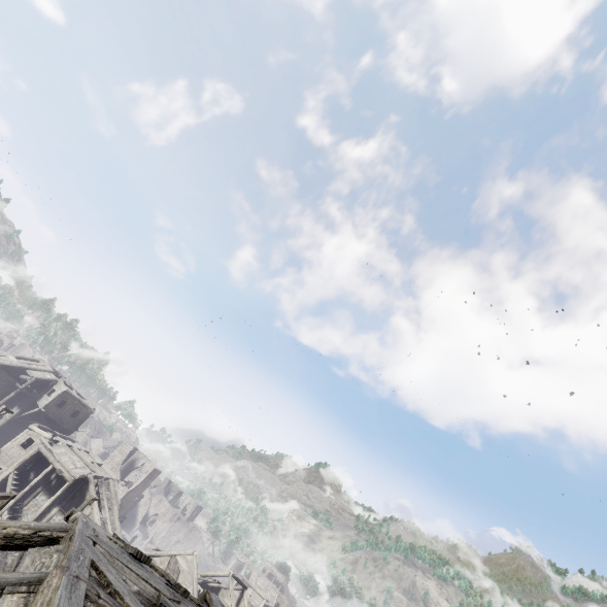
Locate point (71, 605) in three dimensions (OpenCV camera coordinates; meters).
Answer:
(-3.16, 4.11, 4.55)

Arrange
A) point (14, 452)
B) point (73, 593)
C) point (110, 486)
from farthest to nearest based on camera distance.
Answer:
point (110, 486)
point (14, 452)
point (73, 593)

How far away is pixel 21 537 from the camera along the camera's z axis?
673cm

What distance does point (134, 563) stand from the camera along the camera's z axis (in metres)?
7.25

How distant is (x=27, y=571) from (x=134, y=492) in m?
54.6

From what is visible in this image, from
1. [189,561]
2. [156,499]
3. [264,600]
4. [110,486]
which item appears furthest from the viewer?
[156,499]

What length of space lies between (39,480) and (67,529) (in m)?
30.3

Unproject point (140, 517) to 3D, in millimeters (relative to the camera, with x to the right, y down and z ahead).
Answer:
(-34208, 45105, 70057)

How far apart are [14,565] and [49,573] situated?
0.86 meters

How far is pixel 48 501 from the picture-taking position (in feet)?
93.5

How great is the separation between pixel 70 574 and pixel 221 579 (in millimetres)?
70912

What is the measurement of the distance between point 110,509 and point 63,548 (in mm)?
37255

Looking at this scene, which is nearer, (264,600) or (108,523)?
(108,523)

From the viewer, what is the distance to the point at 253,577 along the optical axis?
193 ft

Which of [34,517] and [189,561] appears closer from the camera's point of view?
[34,517]

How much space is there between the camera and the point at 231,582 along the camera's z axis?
3754cm

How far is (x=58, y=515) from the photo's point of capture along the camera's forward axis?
29826mm

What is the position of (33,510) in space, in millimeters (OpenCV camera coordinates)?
(-23915, 18367, 29690)

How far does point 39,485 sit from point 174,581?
106 feet

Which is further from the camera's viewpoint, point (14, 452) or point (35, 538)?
point (14, 452)

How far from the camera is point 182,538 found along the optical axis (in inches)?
3022

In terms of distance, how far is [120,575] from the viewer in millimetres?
6478

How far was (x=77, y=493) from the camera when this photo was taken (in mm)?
30916
